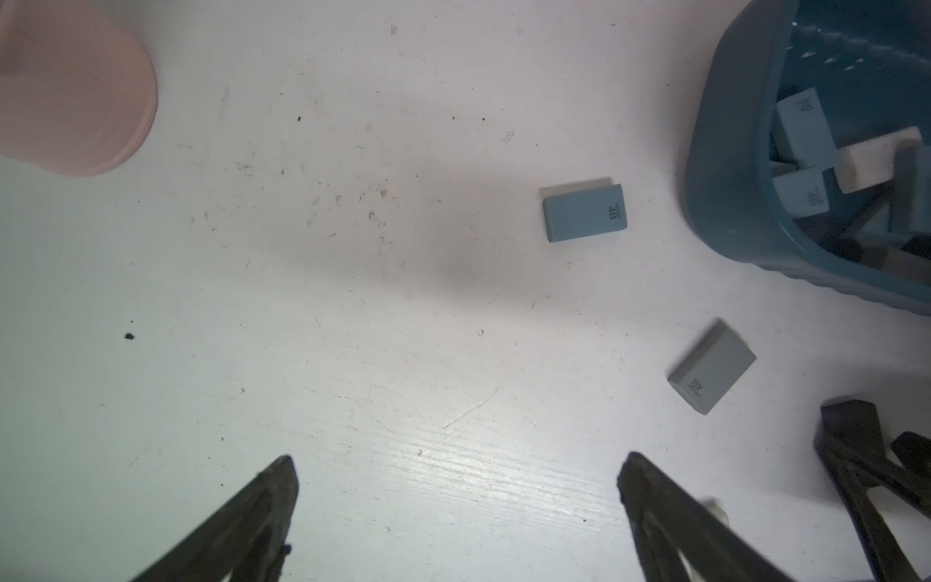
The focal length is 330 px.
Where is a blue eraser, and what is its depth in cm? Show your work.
Position in the image: (584, 214)
Opposite edges: (544, 220), (624, 206)
Span in pixels = √((624 - 544)² + (220 - 206)²) = 81 px
Physical span ≈ 4.6 cm
Depth = focal length · physical span / span in pixels = 330 · 4.6 / 81 = 18.7 cm
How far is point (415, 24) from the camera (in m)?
0.20
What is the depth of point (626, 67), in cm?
19.8
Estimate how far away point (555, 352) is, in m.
0.20
